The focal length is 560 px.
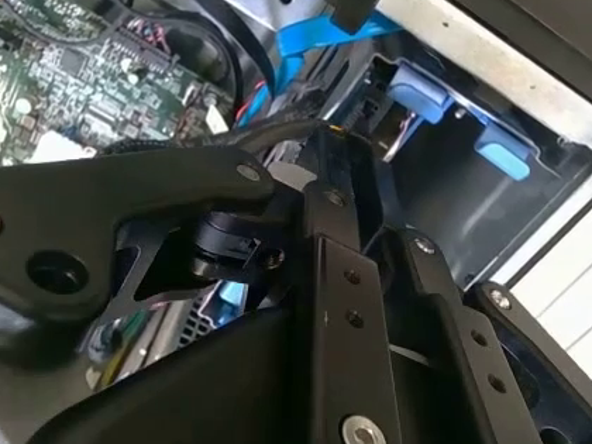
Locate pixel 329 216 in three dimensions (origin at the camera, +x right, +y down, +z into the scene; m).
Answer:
(0.007, -0.001, 0.116)

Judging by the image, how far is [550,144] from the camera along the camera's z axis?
158 mm

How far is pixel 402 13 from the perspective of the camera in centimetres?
13.0

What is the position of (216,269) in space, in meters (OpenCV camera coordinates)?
(-0.016, 0.010, 0.114)

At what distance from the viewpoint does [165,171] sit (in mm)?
100

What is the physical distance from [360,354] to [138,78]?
9.88 inches

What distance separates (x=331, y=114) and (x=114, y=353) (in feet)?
0.737

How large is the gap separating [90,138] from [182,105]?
0.059 meters

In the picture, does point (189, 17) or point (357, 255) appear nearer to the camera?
point (357, 255)

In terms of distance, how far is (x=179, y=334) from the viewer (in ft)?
0.925

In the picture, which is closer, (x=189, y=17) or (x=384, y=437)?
(x=384, y=437)

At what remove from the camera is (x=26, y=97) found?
312 mm

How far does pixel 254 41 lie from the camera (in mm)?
197

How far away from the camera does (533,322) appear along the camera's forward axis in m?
0.118

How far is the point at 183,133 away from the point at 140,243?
0.228m

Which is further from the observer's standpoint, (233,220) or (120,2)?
(120,2)

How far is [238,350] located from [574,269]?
0.332 m

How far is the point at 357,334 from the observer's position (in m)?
0.085

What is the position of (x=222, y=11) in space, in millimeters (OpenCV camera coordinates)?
(-25, -72, 189)

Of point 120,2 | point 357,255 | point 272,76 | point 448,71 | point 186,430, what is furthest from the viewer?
point 120,2

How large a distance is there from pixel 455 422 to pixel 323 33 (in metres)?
0.100

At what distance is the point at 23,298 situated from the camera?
67 mm

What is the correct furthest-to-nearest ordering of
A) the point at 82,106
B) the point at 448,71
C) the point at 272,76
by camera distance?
the point at 82,106 → the point at 272,76 → the point at 448,71
